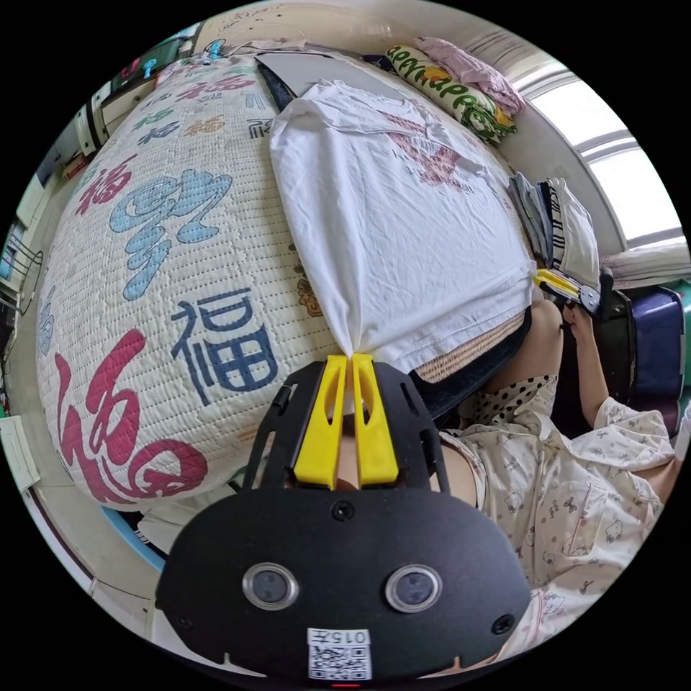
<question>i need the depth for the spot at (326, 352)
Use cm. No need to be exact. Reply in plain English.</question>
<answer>About 21 cm.</answer>
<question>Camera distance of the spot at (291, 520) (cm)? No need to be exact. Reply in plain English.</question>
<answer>4 cm.</answer>
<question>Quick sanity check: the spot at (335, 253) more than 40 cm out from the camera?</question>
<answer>No.</answer>
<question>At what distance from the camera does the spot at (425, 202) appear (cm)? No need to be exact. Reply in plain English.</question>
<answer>Roughly 29 cm.</answer>
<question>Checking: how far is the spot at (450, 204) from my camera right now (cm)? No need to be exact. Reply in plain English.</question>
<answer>I'd estimate 31 cm.</answer>
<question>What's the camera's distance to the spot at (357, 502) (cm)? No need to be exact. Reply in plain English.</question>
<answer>5 cm from the camera.</answer>
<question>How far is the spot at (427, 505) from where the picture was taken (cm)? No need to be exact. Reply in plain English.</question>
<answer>About 5 cm.</answer>
